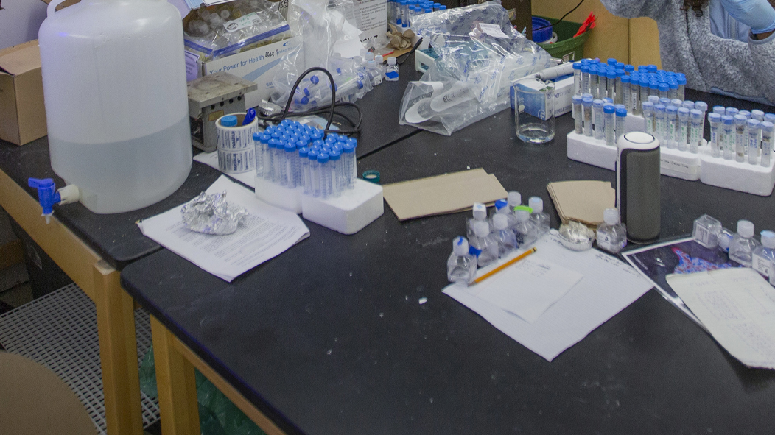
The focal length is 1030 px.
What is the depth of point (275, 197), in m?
1.842
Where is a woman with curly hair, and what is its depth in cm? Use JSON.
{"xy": [739, 15], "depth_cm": 216.0}
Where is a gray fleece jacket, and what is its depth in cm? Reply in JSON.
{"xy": [745, 64], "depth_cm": 226.9}
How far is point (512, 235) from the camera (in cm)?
166.1
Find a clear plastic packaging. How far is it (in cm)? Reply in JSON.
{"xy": [467, 68], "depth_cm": 236.2}
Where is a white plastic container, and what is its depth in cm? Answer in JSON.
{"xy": [114, 89], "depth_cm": 178.4}
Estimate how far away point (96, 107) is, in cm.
178.8
